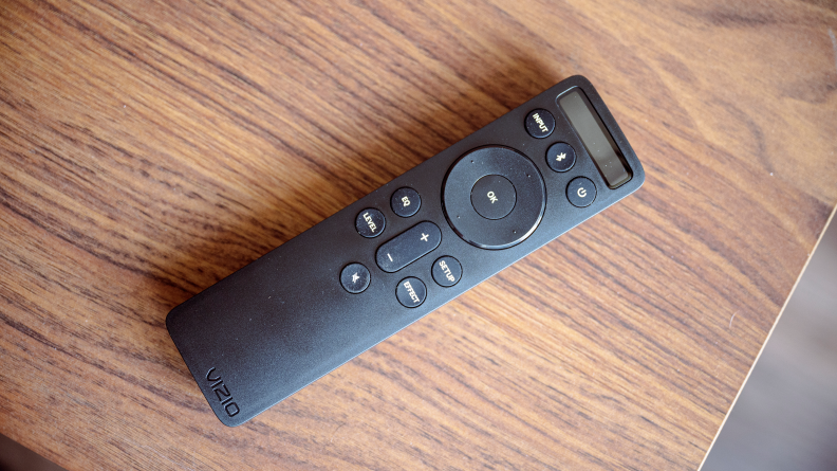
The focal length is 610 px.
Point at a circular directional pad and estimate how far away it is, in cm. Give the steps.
Pixel: (494, 197)
Edges: (442, 189), (544, 204)
Apparent span = √((544 - 442)² + (204 - 189)²) = 103 px
Real span ≈ 3.3 cm
Depth = focal length × real span / apparent span = 610 × 3.3 / 103 = 19.5 cm
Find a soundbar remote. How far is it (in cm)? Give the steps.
Pixel: (403, 250)
Edges: (191, 373), (618, 127)
Apparent span = √((618 - 191)² + (373 - 127)²) = 493 px
Real span ≈ 15.6 cm
Depth = focal length × real span / apparent span = 610 × 15.6 / 493 = 19.3 cm
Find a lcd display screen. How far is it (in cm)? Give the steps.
Pixel: (595, 138)
Edges: (568, 92), (622, 182)
Apparent span = √((622 - 568)² + (182 - 92)²) = 105 px
Real span ≈ 3.4 cm
Depth = focal length × real span / apparent span = 610 × 3.4 / 105 = 19.8 cm
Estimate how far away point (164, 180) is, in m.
0.202
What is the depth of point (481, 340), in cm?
21.0
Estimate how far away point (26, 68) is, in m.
0.201
